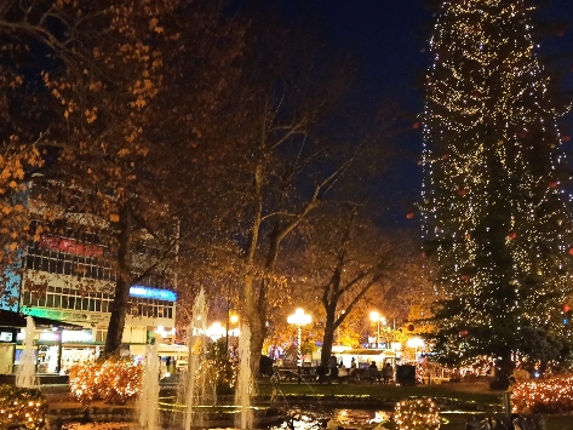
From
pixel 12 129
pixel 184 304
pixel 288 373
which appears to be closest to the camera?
pixel 12 129

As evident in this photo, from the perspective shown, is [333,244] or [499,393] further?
[333,244]

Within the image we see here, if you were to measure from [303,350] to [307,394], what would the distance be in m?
31.7

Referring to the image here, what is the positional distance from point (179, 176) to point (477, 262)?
11658 mm

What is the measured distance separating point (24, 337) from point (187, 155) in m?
13.4

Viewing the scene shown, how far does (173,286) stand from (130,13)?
2768cm

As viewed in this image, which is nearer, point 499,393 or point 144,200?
point 144,200

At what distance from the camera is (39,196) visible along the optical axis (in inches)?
672

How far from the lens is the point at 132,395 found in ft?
68.0

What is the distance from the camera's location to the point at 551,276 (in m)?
26.6

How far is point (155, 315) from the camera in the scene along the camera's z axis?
73.9m

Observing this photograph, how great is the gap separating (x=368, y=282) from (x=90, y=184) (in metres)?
31.0

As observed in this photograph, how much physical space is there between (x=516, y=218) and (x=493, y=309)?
3.41 metres

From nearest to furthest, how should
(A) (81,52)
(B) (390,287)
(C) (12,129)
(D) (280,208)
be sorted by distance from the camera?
(A) (81,52), (C) (12,129), (D) (280,208), (B) (390,287)

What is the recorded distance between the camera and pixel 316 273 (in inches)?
1748

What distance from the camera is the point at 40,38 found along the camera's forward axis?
40.8ft

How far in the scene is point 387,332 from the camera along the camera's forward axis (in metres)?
62.2

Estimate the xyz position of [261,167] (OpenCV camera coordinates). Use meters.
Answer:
(-0.98, -1.80, 28.04)

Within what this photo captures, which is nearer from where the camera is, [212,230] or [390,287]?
[212,230]

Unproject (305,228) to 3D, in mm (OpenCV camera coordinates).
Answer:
(921, 644, 34787)

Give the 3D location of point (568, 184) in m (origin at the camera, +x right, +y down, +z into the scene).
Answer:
(10.64, -1.13, 27.68)

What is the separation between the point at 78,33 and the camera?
40.9 feet

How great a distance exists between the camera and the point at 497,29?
27.8m
